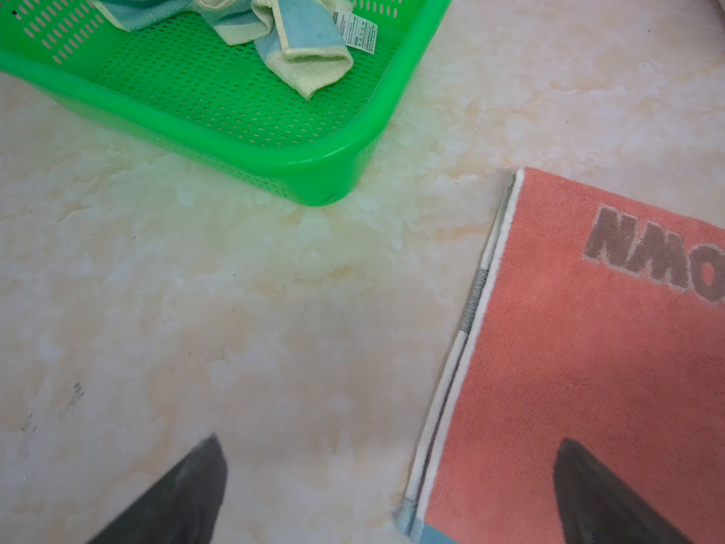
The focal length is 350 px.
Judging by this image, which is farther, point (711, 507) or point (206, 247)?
point (206, 247)

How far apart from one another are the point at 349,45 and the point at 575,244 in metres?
0.257

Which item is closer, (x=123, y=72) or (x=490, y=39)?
(x=490, y=39)

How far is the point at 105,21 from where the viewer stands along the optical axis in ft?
1.185

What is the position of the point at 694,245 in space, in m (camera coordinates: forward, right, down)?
(0.235, 0.239, -0.018)

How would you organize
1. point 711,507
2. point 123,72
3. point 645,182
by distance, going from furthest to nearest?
point 123,72, point 645,182, point 711,507

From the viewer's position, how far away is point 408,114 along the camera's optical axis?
0.999ft

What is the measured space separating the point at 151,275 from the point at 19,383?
102 mm

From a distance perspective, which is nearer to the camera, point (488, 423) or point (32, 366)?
point (488, 423)

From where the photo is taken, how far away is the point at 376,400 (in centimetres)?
22.4

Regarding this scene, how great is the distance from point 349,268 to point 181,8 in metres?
0.317

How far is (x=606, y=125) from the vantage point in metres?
0.279

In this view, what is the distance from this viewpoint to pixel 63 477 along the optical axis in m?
0.230

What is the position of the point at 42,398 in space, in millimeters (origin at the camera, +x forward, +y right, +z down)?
(249, -211, 78)

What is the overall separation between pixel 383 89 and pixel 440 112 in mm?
136

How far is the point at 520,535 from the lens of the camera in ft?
0.625

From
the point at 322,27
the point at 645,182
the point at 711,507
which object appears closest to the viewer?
the point at 711,507

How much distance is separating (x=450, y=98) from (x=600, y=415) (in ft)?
0.844

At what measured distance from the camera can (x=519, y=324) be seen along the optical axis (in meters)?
0.229

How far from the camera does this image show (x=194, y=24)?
1.200 ft

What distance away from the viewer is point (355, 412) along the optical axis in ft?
0.733

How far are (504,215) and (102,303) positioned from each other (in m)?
0.304

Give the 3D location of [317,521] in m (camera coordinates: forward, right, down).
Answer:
(0.206, -0.025, 0.132)
